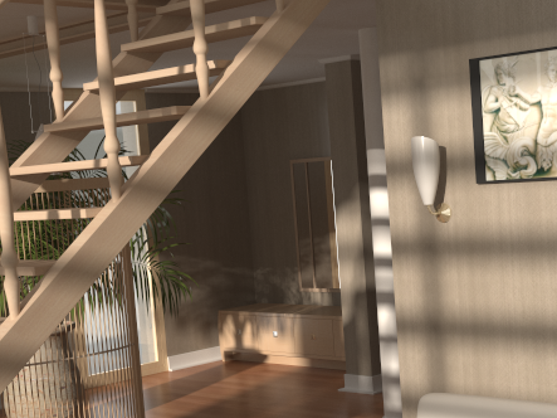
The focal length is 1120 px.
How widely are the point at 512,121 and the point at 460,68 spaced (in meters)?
0.33

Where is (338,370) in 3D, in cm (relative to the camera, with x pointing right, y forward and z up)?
(49, 895, -131)

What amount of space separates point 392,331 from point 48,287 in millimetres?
3229

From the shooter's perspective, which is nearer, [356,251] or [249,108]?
[356,251]

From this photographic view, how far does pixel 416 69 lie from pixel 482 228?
714mm

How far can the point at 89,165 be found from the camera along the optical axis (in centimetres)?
410

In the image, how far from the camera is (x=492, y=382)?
174 inches

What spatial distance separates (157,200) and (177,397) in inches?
186

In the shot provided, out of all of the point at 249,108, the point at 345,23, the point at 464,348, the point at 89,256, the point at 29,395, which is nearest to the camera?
the point at 89,256

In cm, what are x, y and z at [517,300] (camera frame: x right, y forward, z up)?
(93, 430, -36)

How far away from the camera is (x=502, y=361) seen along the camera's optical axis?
437 cm

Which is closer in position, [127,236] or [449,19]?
[127,236]

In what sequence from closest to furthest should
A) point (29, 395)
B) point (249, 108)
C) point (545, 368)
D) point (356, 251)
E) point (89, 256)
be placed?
point (89, 256)
point (545, 368)
point (29, 395)
point (356, 251)
point (249, 108)

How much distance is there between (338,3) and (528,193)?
166 cm

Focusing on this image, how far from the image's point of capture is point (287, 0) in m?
4.43

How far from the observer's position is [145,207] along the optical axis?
386 centimetres

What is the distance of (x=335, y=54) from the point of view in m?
7.77

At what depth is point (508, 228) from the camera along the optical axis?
4309 mm

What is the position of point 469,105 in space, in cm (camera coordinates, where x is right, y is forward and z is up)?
(76, 440, 41)

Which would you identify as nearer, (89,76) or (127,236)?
(127,236)

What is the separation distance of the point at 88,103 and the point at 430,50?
4.80 ft

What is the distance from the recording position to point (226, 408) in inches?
308

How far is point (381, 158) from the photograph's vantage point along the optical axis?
21.1 feet
